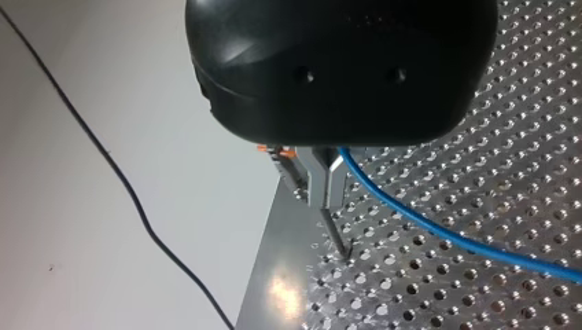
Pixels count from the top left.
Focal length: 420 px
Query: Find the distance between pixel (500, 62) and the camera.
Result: 40.0 cm
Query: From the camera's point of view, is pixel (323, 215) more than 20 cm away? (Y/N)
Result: Y
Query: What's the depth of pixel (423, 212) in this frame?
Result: 34.7 cm
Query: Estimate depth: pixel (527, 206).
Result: 32.9 cm
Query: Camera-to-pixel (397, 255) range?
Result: 33.6 cm
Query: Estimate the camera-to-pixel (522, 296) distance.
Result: 30.1 cm
